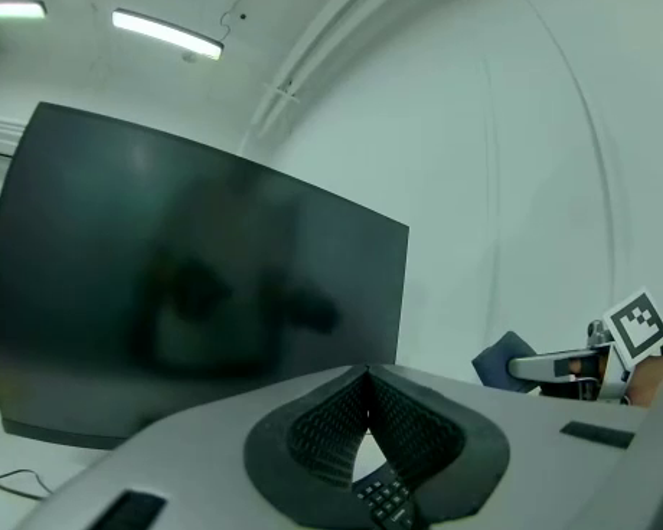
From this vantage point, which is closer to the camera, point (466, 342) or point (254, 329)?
point (254, 329)

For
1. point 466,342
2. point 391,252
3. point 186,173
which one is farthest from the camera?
point 466,342

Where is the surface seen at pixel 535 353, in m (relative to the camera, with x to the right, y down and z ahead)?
(0.250, 0.115, 0.190)

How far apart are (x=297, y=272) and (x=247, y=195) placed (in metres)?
0.116

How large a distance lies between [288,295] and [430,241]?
55.3 cm

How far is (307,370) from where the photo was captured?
0.974 feet

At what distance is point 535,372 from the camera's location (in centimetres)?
16.2

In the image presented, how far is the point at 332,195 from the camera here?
1.034ft

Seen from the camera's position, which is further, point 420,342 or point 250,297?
point 420,342

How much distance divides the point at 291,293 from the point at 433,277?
19.92 inches

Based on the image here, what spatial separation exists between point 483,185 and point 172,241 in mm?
722

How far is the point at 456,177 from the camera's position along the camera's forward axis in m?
0.611

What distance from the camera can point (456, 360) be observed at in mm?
508

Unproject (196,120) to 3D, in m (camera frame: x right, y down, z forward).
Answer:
(-1.829, -1.865, 2.365)

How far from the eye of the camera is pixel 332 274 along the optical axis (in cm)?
31.9

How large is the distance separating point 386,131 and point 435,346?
40.15 inches

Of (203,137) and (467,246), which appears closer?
(467,246)

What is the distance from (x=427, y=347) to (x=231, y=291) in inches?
22.86

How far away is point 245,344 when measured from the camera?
9.92 inches

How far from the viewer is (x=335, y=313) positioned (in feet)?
1.060

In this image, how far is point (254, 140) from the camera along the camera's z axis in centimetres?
281.5

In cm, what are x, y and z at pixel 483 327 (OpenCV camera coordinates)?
(38.5, 16.6, 46.5)

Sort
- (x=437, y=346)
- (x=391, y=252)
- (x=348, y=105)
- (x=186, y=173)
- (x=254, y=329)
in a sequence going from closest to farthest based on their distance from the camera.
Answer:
1. (x=186, y=173)
2. (x=254, y=329)
3. (x=391, y=252)
4. (x=437, y=346)
5. (x=348, y=105)
